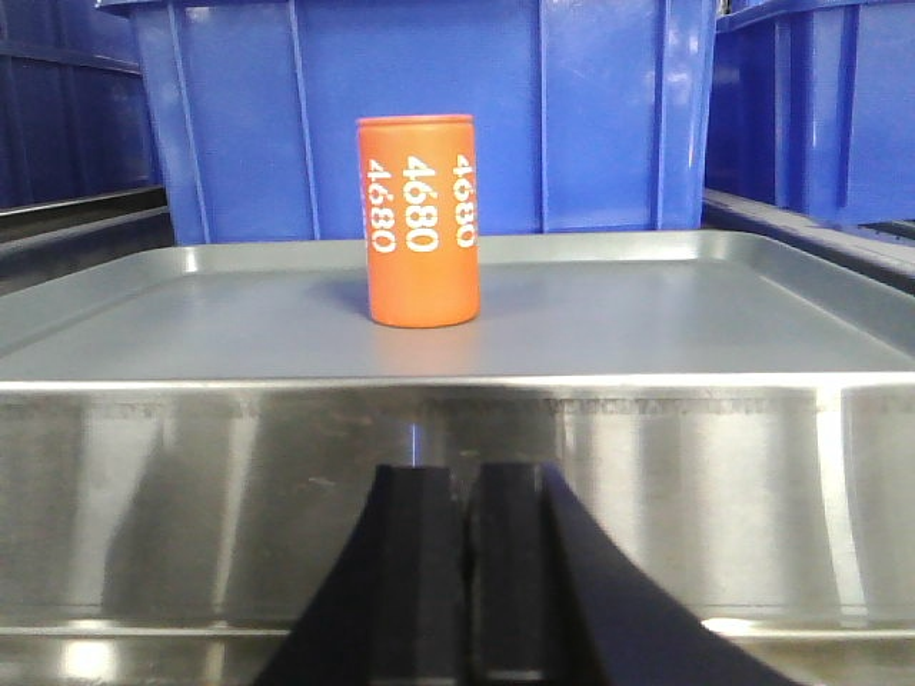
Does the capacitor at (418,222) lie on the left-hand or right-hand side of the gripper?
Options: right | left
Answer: left
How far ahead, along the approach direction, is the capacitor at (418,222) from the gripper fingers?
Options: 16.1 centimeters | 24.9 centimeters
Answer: 16.1 centimeters
